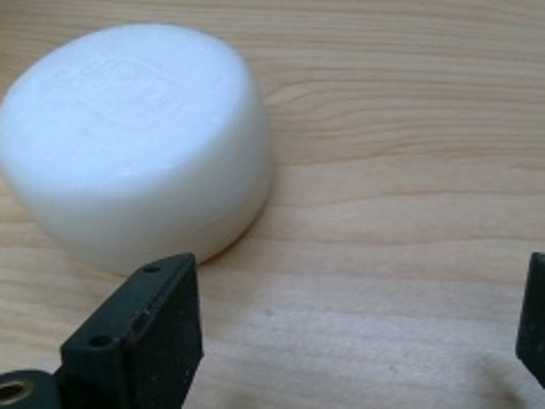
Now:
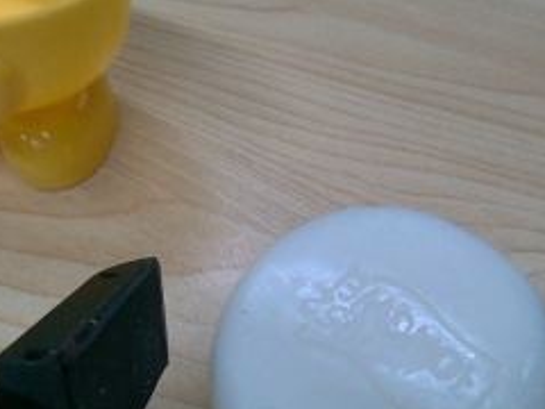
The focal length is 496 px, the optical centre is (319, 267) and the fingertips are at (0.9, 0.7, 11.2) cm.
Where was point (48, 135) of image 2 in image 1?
out of view
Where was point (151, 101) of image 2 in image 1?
[3, 43]
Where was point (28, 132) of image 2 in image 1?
out of view
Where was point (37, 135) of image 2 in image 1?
out of view
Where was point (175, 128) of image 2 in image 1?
[20, 56]
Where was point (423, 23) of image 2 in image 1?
out of view
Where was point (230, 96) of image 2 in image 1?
[66, 29]
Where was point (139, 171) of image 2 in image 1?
out of view
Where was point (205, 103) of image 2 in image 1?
[46, 36]
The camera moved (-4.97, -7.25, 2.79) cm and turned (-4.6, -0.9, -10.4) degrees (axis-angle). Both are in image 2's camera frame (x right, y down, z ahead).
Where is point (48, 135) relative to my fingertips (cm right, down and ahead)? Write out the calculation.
Match in image 1: out of view, so can't triangulate
Depth by eye ≈ 13.5 cm
Right of the camera = (x − centre x) × depth ÷ focal length = (48 − 319) × 13.5 ÷ 496 = -7.4 cm
Down from the camera = (y − centre y) × depth ÷ focal length = (135 − 267) × 13.5 ÷ 496 = -3.6 cm
Offset = (right, down, depth) − fingertips = (-7.4, -3.6, 13.5) − (0.9, 0.7, 11.2) = (-8.3, -4.3, 2.3) cm
If I closed now, would that point be between the fingertips? no
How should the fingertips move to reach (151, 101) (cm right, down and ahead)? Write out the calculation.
Match in image 1: (3, 43)
Lens distortion: small
With the camera's turn undone = (3, 43) rotated by (4.6, 0.9, 10.4) degrees = (51, -60)
Disparity in y = -60 − 101 = -161 px
Pixels from centre = -60 − 267 = -327 px
Depth = (focal length × move down − pixels from centre × move ahead) ÷ disparity = (496 × (-7.25) − (-327) × 2.79) ÷ (-161) = (-3596 − (-912.33)) ÷ (-161) = -2683.67 ÷ (-161) = 16.7 cm
Right of the camera = (x − centre x) × depth ÷ focal length = (151 − 319) × 16.7 ÷ 496 = -5.7 cm
Down from the camera = (y − centre y) × depth ÷ focal length = (101 − 267) × 16.7 ÷ 496 = -5.6 cm
Offset = (right, down, depth) − fingertips = (-5.7, -5.6, 16.7) − (0.9, 0.7, 11.2) = (-6.6, -6.3, 5.5) cm
If I closed now, would that point be between the fingertips? no
